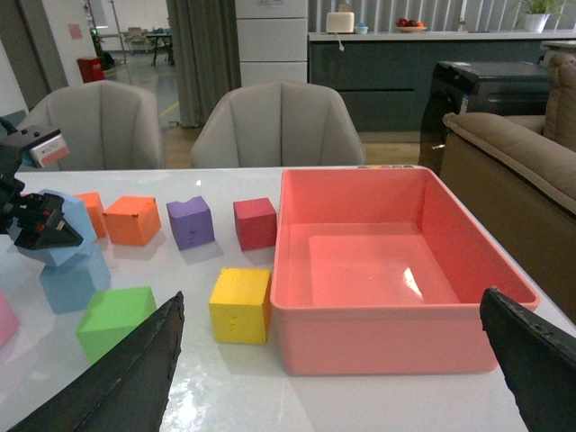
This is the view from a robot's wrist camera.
- wrist image vertical delta from the gripper's centerline to the pink bin near [378, 342] (metres; use signs: + is down): +0.204
- TCP lateral offset to the pink bin near [378, 342] (metres; use signs: + is left): -0.078
